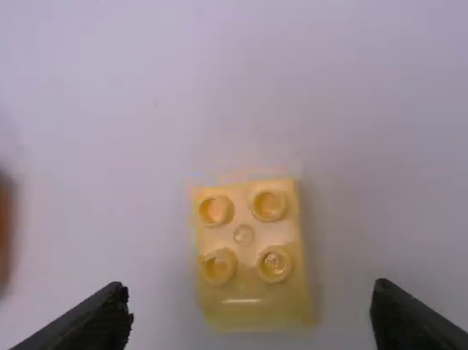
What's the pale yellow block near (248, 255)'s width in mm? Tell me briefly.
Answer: 30mm, roughly.
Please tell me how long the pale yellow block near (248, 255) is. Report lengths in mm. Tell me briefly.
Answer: around 43mm
